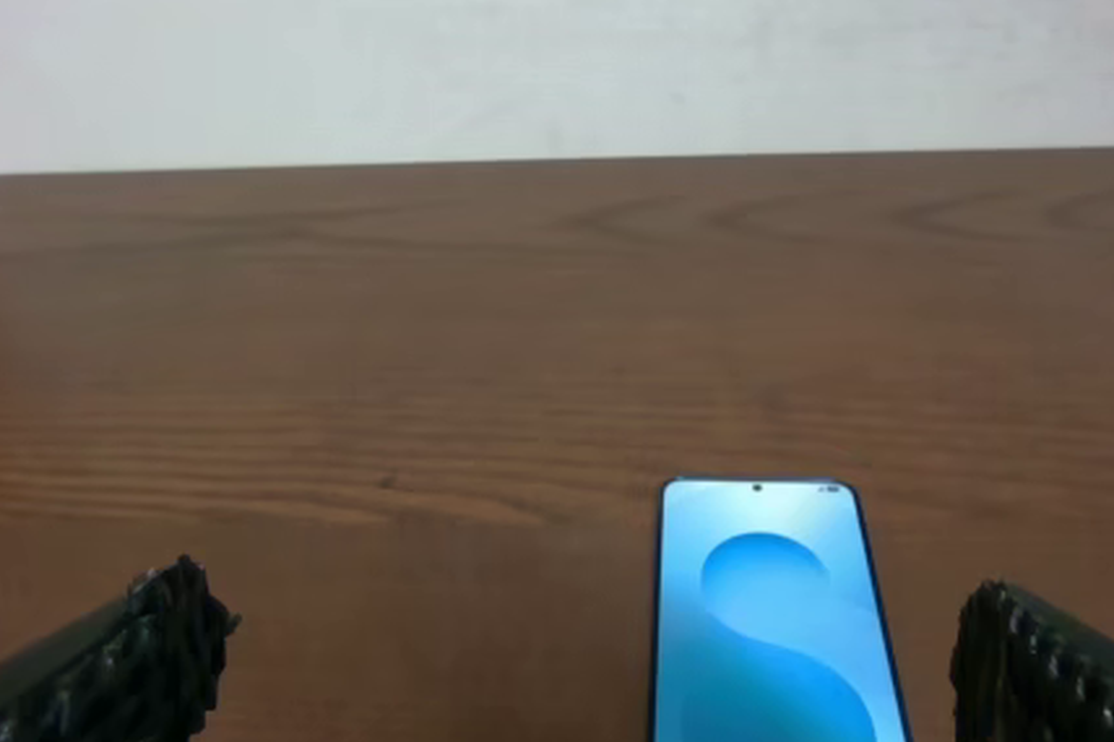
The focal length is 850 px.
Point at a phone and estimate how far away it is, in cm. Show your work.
Location: (779, 725)
Edges: (657, 637), (888, 637)
Size in the image = 888 - 657 = 231 px
True size ≈ 7.3 cm
Distance = focal length × true size / size in the image = 850 × 7.3 / 231 = 26.9 cm
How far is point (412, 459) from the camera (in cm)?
35.9
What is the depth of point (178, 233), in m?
0.546
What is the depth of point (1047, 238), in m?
0.494
